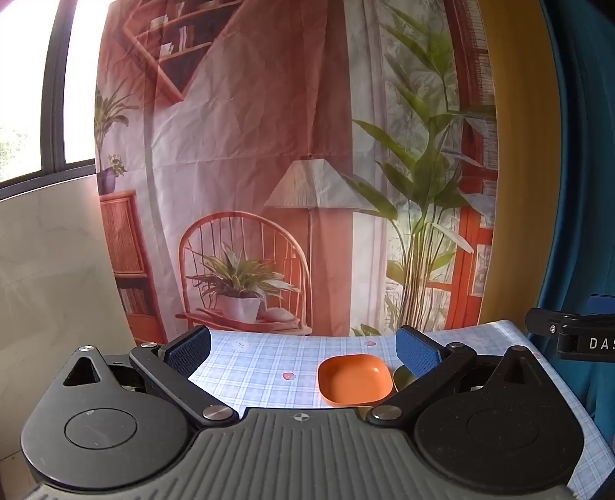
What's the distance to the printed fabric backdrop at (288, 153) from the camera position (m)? ~0.635 meters
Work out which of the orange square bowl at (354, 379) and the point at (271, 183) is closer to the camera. the orange square bowl at (354, 379)
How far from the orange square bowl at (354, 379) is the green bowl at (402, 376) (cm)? ~9.3 centimeters
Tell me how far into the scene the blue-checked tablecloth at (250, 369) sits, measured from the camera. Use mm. ~577 millimeters
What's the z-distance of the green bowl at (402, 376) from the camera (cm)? ~49.6 centimeters
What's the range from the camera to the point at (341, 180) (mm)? ~637 millimeters
